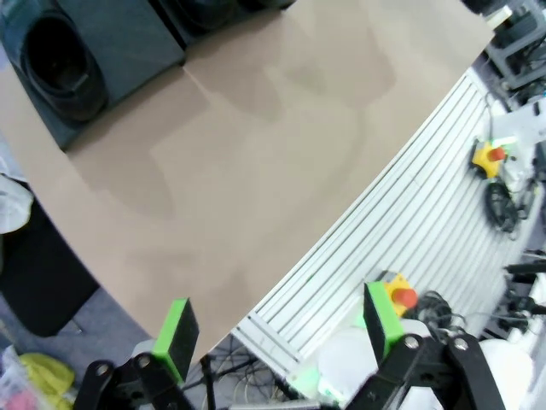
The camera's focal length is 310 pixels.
- distance camera to the spot at pixel x=282, y=101: 48 centimeters
- the spot at pixel x=405, y=175 camera distance: 69 centimeters
- estimated depth of the spot at pixel x=215, y=95: 45 centimeters
